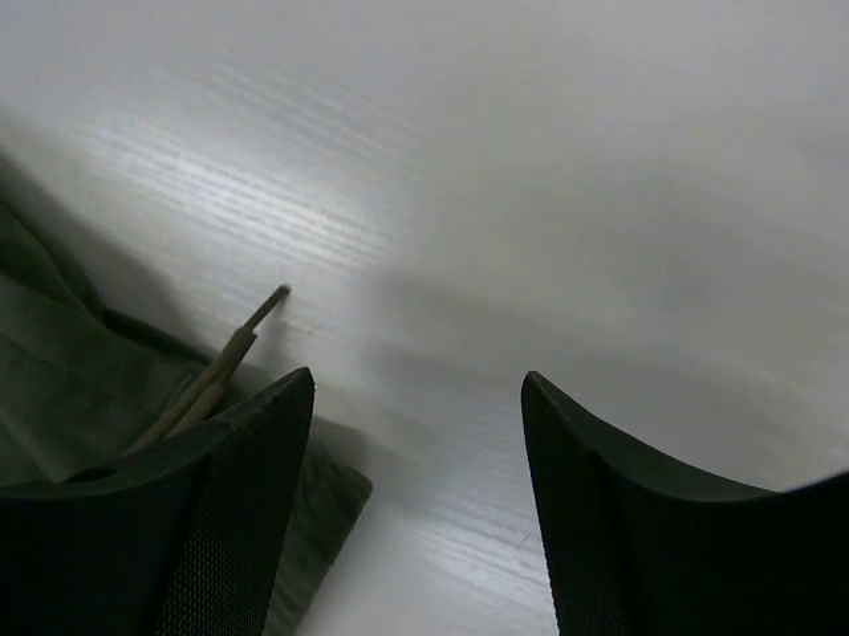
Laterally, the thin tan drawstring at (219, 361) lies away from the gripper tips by 68mm left.
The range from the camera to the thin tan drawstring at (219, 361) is 176mm.
